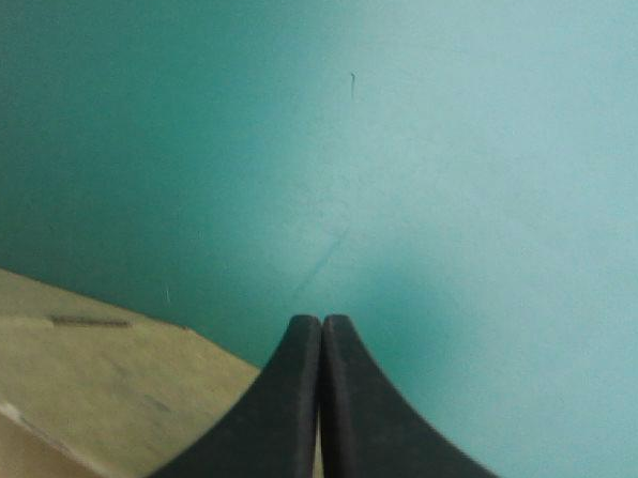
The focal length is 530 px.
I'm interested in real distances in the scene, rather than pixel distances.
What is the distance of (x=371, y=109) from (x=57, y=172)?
0.19 metres

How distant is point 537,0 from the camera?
0.27m

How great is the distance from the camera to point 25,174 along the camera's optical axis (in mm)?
311

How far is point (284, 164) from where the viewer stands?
290 millimetres

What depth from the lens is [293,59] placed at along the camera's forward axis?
0.29 meters

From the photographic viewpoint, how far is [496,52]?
27.6cm

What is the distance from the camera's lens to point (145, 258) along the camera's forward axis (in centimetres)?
29.8

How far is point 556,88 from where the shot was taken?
27.1 centimetres

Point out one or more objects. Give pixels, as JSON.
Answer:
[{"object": "box", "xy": [80, 388]}]

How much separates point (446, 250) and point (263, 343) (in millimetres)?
109

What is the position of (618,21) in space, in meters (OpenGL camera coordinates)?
(0.153, 0.111, -0.269)

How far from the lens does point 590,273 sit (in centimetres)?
26.6

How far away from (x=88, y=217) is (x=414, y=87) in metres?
0.20

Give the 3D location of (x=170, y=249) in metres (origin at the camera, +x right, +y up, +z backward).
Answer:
(-0.083, -0.006, -0.296)
